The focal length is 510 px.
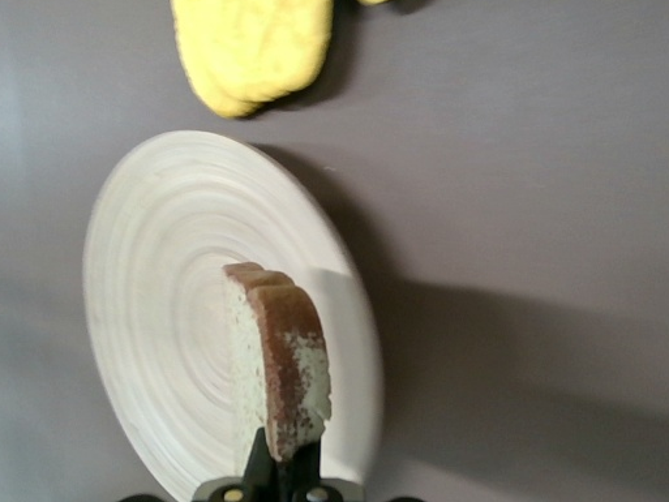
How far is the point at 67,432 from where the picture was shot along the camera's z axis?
0.60 m

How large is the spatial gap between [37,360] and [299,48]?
0.55 meters

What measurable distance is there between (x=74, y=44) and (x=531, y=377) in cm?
47.5

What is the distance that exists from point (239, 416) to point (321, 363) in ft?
0.19

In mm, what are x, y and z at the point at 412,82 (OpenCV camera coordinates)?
(42, -92, 280)

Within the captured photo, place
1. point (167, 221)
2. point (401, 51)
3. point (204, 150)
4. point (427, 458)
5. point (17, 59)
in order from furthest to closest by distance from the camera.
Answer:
point (17, 59), point (167, 221), point (204, 150), point (427, 458), point (401, 51)

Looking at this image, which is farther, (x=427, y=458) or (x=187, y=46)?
(x=187, y=46)

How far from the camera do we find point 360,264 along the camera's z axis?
0.32 meters

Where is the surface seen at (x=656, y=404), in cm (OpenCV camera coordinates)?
(14.9, 7.1, 23.1)

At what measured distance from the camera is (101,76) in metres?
0.45

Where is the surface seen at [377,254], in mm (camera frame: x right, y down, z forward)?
(26, 3, 308)

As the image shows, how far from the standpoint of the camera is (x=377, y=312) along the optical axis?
1.029ft

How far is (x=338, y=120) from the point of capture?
312mm

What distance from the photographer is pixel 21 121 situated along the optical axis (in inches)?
21.63

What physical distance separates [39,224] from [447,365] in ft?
1.61

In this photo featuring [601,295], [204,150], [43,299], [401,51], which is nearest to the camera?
[601,295]

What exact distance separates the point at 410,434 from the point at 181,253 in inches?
8.45

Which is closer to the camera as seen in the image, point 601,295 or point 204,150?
point 601,295

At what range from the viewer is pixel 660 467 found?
233mm

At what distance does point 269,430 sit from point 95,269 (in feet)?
1.13

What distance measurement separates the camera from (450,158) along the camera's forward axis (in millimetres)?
274

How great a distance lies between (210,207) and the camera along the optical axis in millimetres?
356

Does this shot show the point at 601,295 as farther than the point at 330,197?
No
